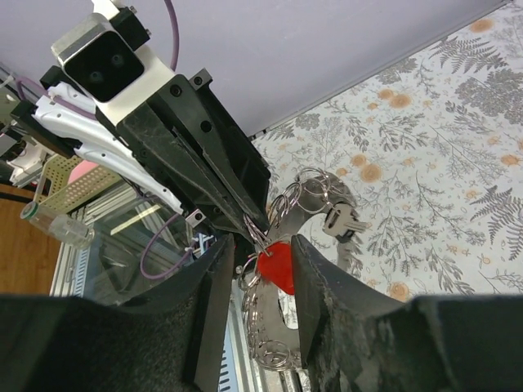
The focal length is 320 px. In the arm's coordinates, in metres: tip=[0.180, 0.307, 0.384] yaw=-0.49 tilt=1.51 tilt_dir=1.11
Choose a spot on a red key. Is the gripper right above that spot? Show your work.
Red key: pixel (274, 267)
Where the gripper would land: (387, 364)
Gap right in the image ≈ -0.009 m
Gap up in the image ≈ 0.001 m
Image right, in the arm's axes = (cos(yaw), sin(yaw)) = (cos(-0.49), sin(-0.49)) = (0.882, -0.471)
Image up, in the arm's axes = (-sin(yaw), cos(yaw)) = (0.471, 0.882)
Move = gap right · image right + gap up · image up = -0.009 · (0.882, -0.471) + 0.001 · (0.471, 0.882) = (-0.007, 0.005) m
Target = tip + move = (0.180, 0.307) + (-0.007, 0.005) = (0.173, 0.312) m
Distance to move = √((-0.007)² + 0.005²) = 0.009 m
Lined up (within 0.02 m)? 0.009 < 0.02, so yes
